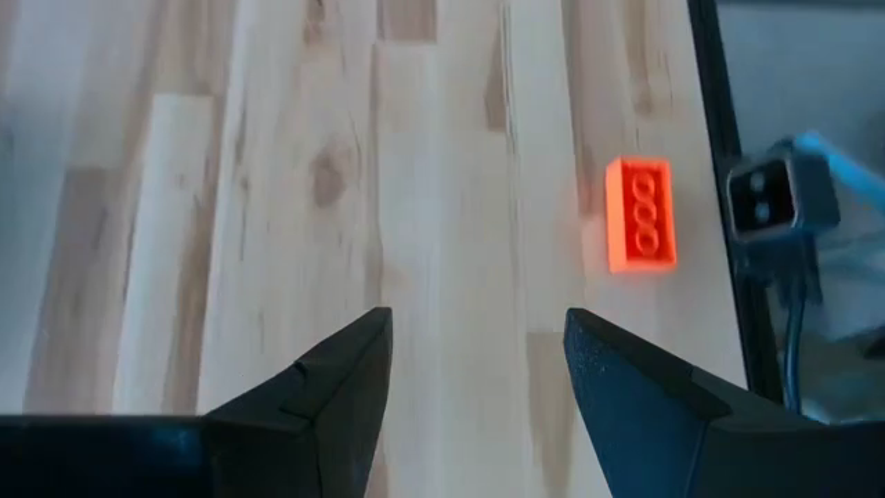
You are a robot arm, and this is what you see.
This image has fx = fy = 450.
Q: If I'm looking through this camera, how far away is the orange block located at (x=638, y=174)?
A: approx. 0.266 m
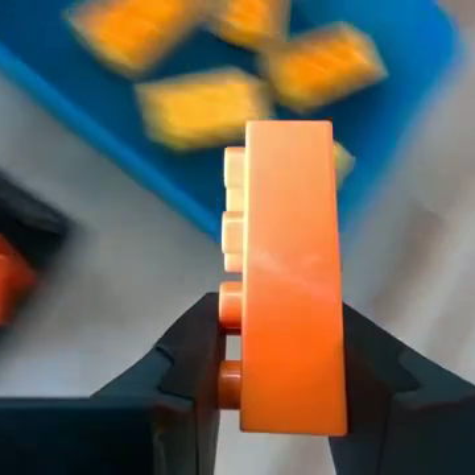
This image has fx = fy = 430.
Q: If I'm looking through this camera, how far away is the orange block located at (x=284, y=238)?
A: approx. 0.088 m
